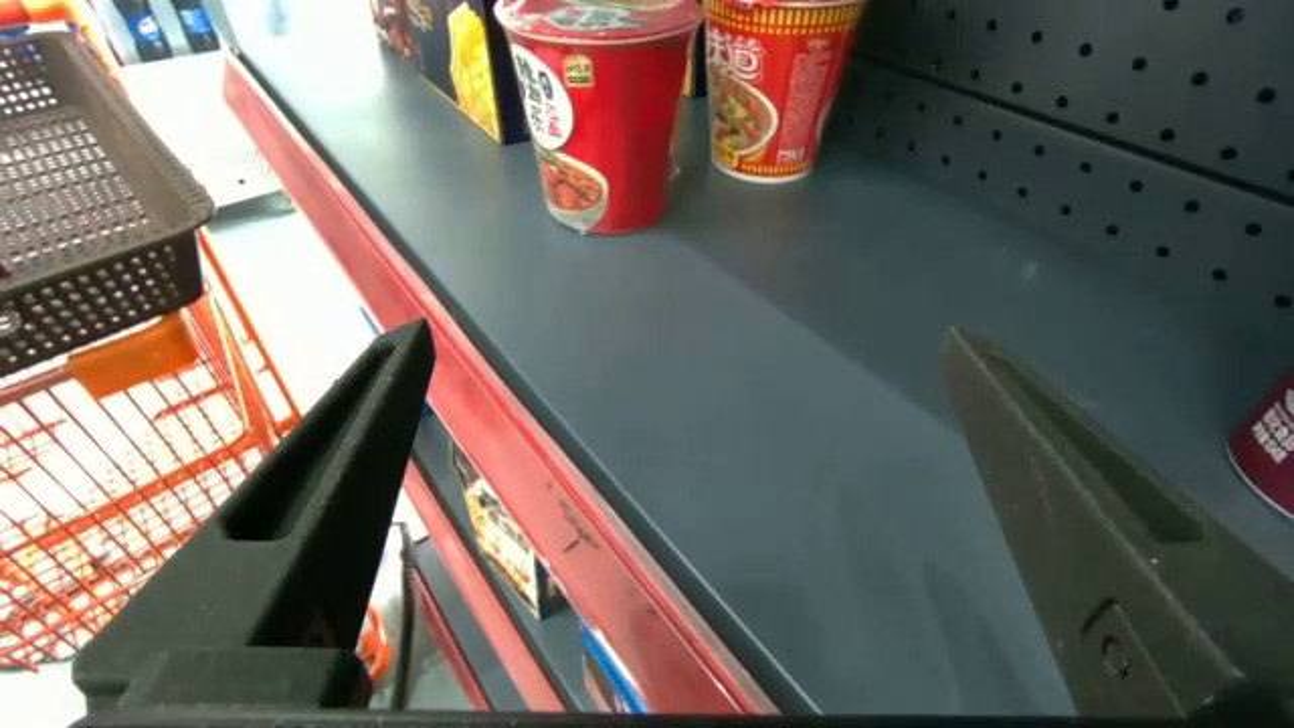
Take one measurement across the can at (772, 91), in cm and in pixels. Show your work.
True span ~ 8.0 cm
Edge pixels: (708, 91), (838, 91)
Span in the image = 838 - 708 = 130 px
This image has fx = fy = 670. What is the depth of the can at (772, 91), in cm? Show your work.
Distance = focal length * true span / span in the image = 670 * 8.0 / 130 = 41.2 cm
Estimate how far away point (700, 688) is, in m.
0.23
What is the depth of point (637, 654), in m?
0.25
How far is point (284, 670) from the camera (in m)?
0.06
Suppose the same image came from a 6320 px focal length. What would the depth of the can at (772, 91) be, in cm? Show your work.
Distance = focal length * true span / span in the image = 6320 * 8.0 / 130 = 388.9 cm
